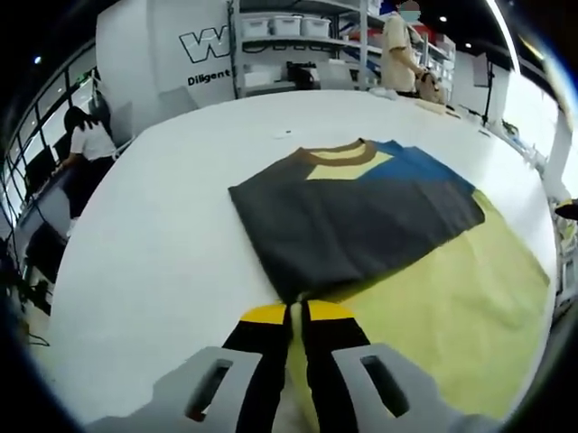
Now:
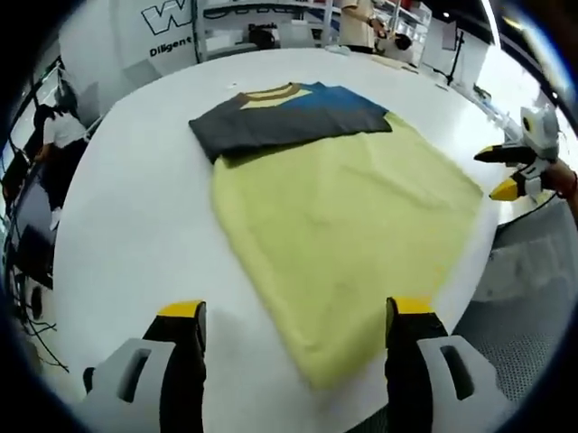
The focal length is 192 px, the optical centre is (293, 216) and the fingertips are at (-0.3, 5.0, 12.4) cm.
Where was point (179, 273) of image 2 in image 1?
out of view
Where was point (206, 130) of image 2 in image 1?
[260, 216]
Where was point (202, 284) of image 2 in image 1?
out of view
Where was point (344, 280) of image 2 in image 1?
out of view
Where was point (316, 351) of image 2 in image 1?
out of view
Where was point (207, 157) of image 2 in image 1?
[265, 271]
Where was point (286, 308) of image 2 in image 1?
out of view
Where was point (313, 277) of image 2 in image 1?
out of view
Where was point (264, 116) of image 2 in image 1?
[348, 203]
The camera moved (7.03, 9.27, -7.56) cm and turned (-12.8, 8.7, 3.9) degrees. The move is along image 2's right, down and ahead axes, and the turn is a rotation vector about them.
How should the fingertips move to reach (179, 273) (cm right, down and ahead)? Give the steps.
In image 1: out of view, so can't triangulate
Depth: about 14.1 cm
Right of the camera: about -10.0 cm
Down from the camera: about 5.0 cm
From the fingertips = (right, down, depth) - fingertips = (-10.0, 5.0, 14.1) - (-0.3, 5.0, 12.4) = (-9.7, 0.0, 1.7) cm
Would the fingertips close on that exact spot? no
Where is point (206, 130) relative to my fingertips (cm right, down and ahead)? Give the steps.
In image 1: (260, 216)
Lens distortion: too large to triangulate
Depth: about 24.3 cm
Right of the camera: about -13.0 cm
Down from the camera: about -12.8 cm
From the fingertips = (right, down, depth) - fingertips = (-13.0, -12.8, 24.3) - (-0.3, 5.0, 12.4) = (-12.7, -17.8, 11.9) cm
Would the fingertips close on that exact spot? no
